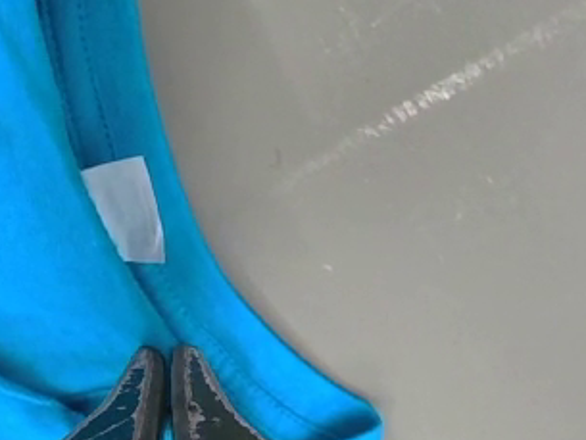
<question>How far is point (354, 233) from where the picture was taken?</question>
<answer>Around 19.6 cm</answer>
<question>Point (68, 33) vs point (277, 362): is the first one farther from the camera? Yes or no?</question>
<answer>No</answer>
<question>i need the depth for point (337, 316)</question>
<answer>Around 20.2 cm</answer>
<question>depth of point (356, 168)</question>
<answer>Around 19.2 cm</answer>
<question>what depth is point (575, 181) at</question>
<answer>Around 19.7 cm</answer>
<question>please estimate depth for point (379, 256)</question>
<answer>Around 19.8 cm</answer>
